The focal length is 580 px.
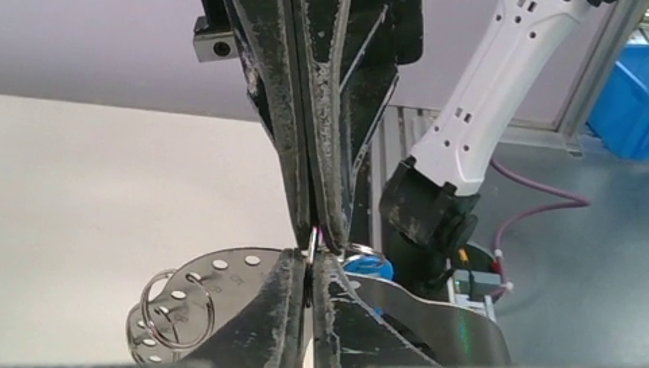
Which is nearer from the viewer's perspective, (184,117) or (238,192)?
(238,192)

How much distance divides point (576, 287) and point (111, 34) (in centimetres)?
70.0

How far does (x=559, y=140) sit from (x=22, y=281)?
0.737m

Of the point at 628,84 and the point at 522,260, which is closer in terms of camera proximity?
the point at 522,260

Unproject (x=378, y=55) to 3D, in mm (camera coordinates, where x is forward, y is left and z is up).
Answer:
(185, -17, 41)

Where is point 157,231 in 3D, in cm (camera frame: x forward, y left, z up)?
(67.1, 19.5, -5.5)

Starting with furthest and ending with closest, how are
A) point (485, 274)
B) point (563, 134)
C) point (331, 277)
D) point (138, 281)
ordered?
point (563, 134) > point (485, 274) > point (138, 281) > point (331, 277)

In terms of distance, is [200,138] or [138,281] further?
[200,138]

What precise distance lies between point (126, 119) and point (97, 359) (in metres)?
0.380

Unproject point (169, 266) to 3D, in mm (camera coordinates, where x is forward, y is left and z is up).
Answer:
(636, 171, -91)

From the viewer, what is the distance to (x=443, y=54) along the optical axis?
0.824 metres

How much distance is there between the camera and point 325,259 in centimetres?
13.5

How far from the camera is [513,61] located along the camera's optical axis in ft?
1.609

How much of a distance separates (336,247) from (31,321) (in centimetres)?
53.3

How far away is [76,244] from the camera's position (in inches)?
25.34

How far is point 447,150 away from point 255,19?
1.337ft

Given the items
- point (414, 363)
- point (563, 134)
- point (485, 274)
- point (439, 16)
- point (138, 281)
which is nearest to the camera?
point (414, 363)

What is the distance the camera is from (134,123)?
81.1 centimetres

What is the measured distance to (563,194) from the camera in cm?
78.0

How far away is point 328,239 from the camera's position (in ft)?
0.458

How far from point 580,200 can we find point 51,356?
66.1 cm

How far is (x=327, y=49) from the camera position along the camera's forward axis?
0.139m

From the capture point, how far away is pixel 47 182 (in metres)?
0.709
